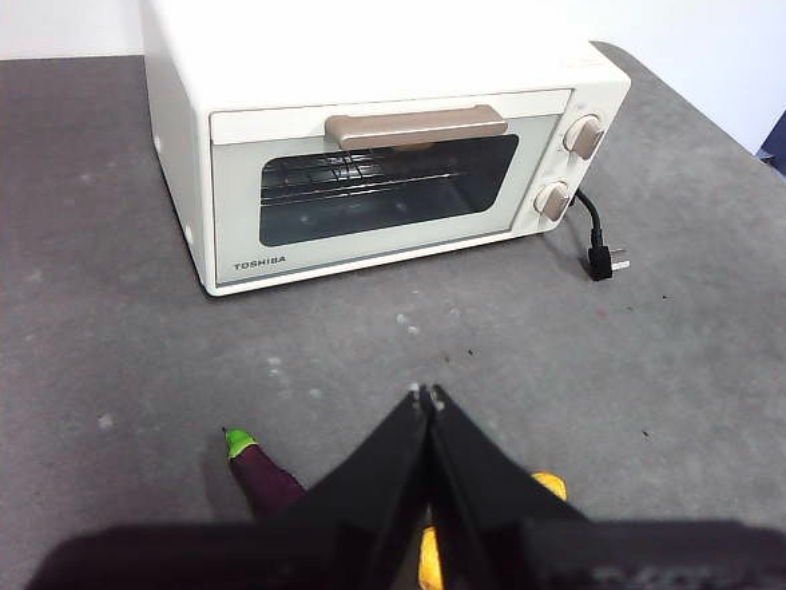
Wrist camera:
estimated depth of the cream-white Toshiba oven at (x=353, y=115): 16.3 inches.
EE-frame vertical error the cream-white Toshiba oven at (x=353, y=115): 1.3 inches up.
the cream-white Toshiba oven at (x=353, y=115) sideways correction: 2.0 inches left.
